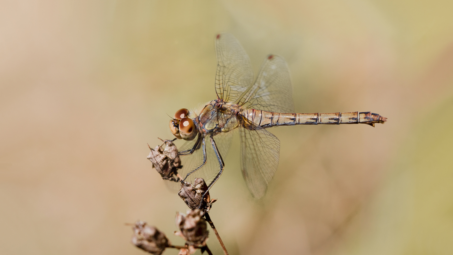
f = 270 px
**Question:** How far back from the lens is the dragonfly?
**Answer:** 0.058 m

